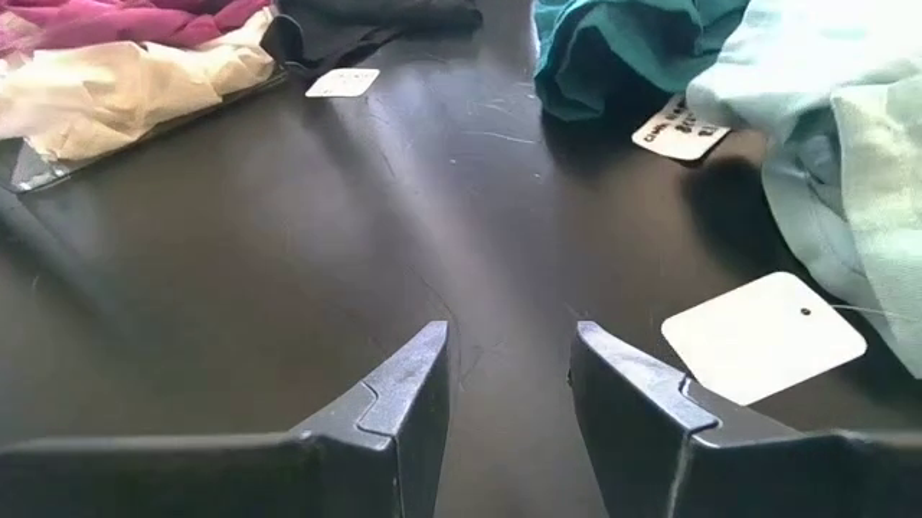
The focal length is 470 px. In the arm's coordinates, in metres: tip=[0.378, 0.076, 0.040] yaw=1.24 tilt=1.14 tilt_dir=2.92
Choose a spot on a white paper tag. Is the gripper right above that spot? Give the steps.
White paper tag: at (757, 340)
Spot straight below the gripper: (541, 431)
Gap right in the image ≈ 0.072 m
Gap up in the image ≈ 0.022 m
Image right, in the arm's axes = (cos(yaw), sin(yaw)) = (cos(1.24), sin(1.24)) = (0.325, 0.946)
Image up, in the arm's axes = (-sin(yaw), cos(yaw)) = (-0.946, 0.325)
Move = gap right × image right + gap up × image up = 0.072 × (0.325, 0.946) + 0.022 × (-0.946, 0.325) = (0.003, 0.075) m
New position = tip + move = (0.378, 0.076) + (0.003, 0.075) = (0.381, 0.151) m
Distance to move = √(0.003² + 0.075²) = 0.075 m
Lined up (within 0.02 m)? 0.075 ≥ 0.02, so no
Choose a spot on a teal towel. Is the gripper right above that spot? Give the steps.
Teal towel: at (660, 36)
Spot straight below the gripper: (541, 431)
Gap right in the image ≈ 0.082 m
Gap up in the image ≈ 0.176 m
Image right, in the arm's axes = (cos(yaw), sin(yaw)) = (cos(1.24), sin(1.24)) = (0.325, 0.946)
Image up, in the arm's axes = (-sin(yaw), cos(yaw)) = (-0.946, 0.325)
Move = gap right × image right + gap up × image up = 0.082 × (0.325, 0.946) + 0.176 × (-0.946, 0.325) = (-0.140, 0.135) m
New position = tip + move = (0.378, 0.076) + (-0.140, 0.135) = (0.238, 0.211) m
Distance to move = √((-0.140)² + 0.135²) = 0.194 m
Lined up (within 0.02 m)? 0.194 ≥ 0.02, so no
